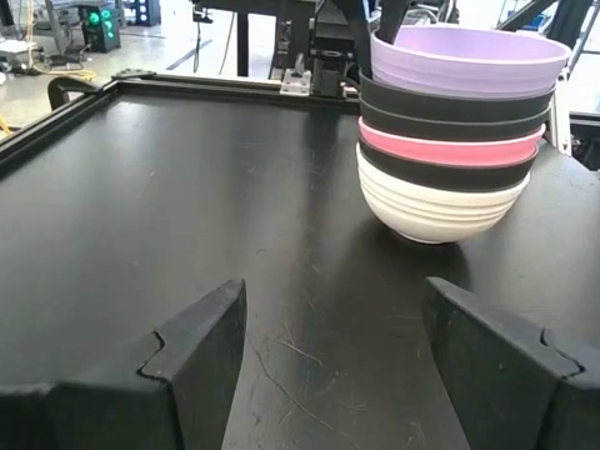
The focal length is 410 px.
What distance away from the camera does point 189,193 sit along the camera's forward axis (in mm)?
429

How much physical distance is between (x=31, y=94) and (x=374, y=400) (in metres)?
3.983

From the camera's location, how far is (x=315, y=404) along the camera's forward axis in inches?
9.30

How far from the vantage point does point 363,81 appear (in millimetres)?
292

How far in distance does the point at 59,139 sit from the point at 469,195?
0.496m

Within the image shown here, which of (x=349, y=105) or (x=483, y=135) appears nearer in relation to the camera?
(x=483, y=135)

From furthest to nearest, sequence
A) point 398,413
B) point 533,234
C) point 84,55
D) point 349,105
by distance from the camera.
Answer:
point 84,55 > point 349,105 > point 533,234 > point 398,413

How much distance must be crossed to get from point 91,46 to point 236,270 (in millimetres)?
5347

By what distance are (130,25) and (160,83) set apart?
19.274ft

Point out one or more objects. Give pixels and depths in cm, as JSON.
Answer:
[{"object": "pale lavender bowl", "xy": [465, 61], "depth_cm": 24.1}]

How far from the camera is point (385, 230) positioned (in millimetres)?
397

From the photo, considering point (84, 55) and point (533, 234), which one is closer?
point (533, 234)

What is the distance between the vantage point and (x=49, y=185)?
421mm

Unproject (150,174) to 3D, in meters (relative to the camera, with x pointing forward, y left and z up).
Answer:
(0.457, 0.169, 0.057)

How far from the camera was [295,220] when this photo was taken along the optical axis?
15.74 inches

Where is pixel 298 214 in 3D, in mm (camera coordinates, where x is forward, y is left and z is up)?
(411, 2, 11)

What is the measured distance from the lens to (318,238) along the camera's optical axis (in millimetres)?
378

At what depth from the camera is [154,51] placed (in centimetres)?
482.0
